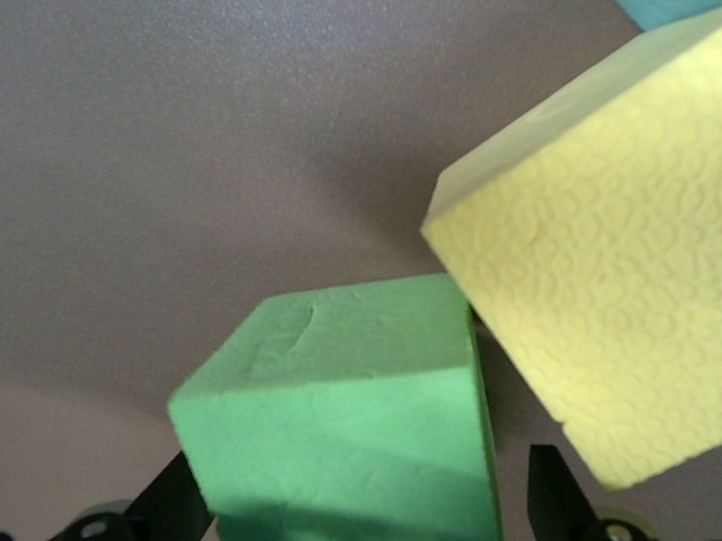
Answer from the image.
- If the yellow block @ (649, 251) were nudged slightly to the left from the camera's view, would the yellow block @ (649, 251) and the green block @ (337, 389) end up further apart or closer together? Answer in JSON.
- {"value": "closer together"}
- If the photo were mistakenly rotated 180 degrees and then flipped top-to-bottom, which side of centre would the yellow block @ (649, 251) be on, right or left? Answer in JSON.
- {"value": "left"}
